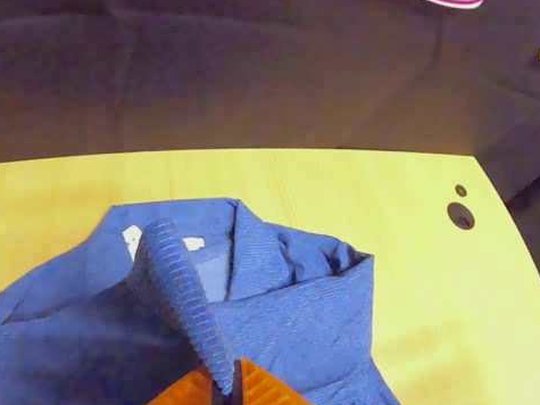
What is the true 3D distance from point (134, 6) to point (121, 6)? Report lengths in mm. about 12 mm
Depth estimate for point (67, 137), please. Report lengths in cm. about 40.3 cm
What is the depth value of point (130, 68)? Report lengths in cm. about 32.2 cm
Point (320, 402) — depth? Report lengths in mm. about 329 mm
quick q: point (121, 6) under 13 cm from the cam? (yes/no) no
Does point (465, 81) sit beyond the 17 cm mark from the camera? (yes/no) yes
